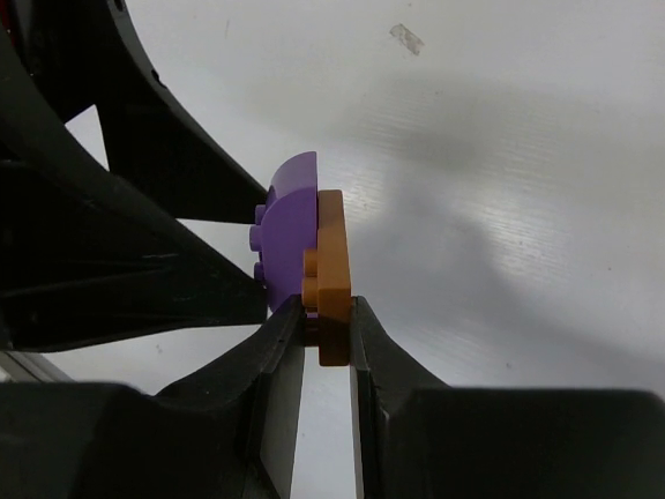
Given pixel (442, 351) and pixel (161, 374), return the one farther from the camera.
Pixel (161, 374), by depth.

Check whether pixel (530, 147) lies at a greater depth than pixel (355, 97). True or false?
false

What's the range from the camera to pixel (446, 199)? Report lengths in inches. Round it.
Roughly 12 in from the viewpoint.

